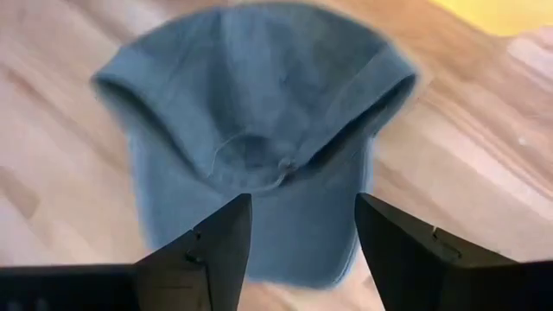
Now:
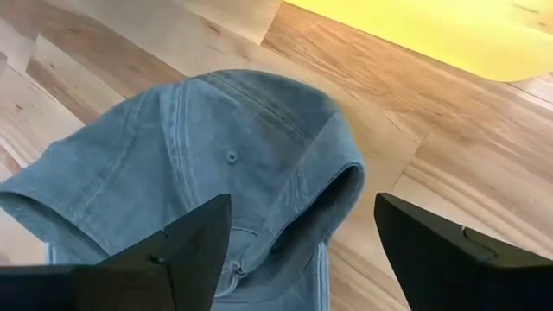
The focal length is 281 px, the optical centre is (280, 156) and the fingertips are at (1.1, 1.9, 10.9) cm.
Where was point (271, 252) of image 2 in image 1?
[315, 155]
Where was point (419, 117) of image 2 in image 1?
[434, 58]
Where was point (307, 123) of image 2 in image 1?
[354, 54]
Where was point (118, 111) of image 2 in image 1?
[172, 29]
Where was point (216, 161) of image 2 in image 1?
[270, 78]
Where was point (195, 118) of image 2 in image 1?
[256, 40]
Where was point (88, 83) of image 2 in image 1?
out of view
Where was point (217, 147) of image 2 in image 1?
[272, 66]
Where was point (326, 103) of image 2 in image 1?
[375, 38]
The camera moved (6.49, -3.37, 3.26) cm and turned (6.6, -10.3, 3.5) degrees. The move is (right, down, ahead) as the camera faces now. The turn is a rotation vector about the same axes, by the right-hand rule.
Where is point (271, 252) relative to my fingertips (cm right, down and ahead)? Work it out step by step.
Match in image 1: (315, 155)
Lens distortion: small
Without the rotation = (315, 155) rotated by (-6.6, 10.3, -3.5) degrees = (369, 184)
Shift in x = 369 - 271 = 98 px
Pixels from centre = 369 - 280 = 89 px
Depth = (focal length × move right - pixels from centre × move ahead) / shift = (281 × 6.49 - 89 × 3.26) / 98 = (1823.69 - 290.14) / 98 = 1533.55 / 98 = 15.6 cm
Right of the camera = (x - centre x) × depth / focal length = (271 - 280) × 15.6 / 281 = -0.5 cm
Down from the camera = (y - centre y) × depth / focal length = (252 - 156) × 15.6 / 281 = 5.3 cm
Offset = (right, down, depth) - fingertips = (-0.5, 5.3, 15.6) - (1.1, 1.9, 10.9) = (-1.6, 3.4, 4.7) cm
Is that point where the fingertips would close? no
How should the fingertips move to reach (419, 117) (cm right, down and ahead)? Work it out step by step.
Match in image 1: (434, 58)
Lens distortion: small
Without the rotation = (434, 58) rotated by (-6.6, 10.3, -3.5) degrees = (494, 72)
Shift in x = 494 - 419 = 75 px
Pixels from centre = 494 - 280 = 214 px
Depth = (focal length × move right - pixels from centre × move ahead) / shift = (281 × 6.49 - 214 × 3.26) / 75 = (1823.69 - 697.64) / 75 = 1126.05 / 75 = 15.0 cm
Right of the camera = (x - centre x) × depth / focal length = (419 - 280) × 15.0 / 281 = 7.4 cm
Down from the camera = (y - centre y) × depth / focal length = (117 - 156) × 15.0 / 281 = -2.1 cm
Offset = (right, down, depth) - fingertips = (7.4, -2.1, 15.0) - (1.1, 1.9, 10.9) = (6.3, -4.0, 4.1) cm
Is that point where the fingertips would close? no
